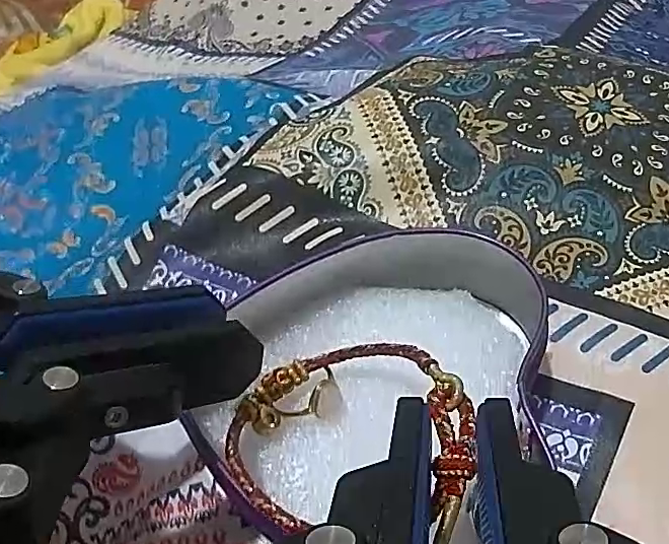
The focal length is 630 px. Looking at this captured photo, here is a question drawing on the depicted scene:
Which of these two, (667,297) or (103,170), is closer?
(667,297)

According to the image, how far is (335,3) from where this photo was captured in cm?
48.8

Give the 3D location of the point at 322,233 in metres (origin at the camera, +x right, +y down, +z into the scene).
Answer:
(-0.004, -0.014, 0.225)

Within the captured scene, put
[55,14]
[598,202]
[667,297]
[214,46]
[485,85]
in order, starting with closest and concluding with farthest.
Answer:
[667,297] < [598,202] < [485,85] < [214,46] < [55,14]

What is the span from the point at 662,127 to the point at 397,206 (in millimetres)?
112

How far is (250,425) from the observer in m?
0.15

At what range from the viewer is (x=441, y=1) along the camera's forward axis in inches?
17.99

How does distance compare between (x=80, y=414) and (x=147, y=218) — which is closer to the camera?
(x=80, y=414)

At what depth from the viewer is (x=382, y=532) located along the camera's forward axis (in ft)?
0.27

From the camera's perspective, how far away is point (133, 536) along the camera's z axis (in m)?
0.16

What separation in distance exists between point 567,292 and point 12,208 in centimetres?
24.0

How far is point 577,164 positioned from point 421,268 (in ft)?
0.27

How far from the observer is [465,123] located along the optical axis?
23.1cm

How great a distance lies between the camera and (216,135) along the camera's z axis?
0.942 ft

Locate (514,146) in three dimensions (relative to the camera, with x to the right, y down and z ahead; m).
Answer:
(0.065, -0.046, 0.221)

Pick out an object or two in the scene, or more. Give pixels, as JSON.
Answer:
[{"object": "red-and-gold braided cord bracelet", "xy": [361, 353]}]

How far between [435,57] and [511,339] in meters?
0.17

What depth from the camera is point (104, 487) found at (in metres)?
0.18
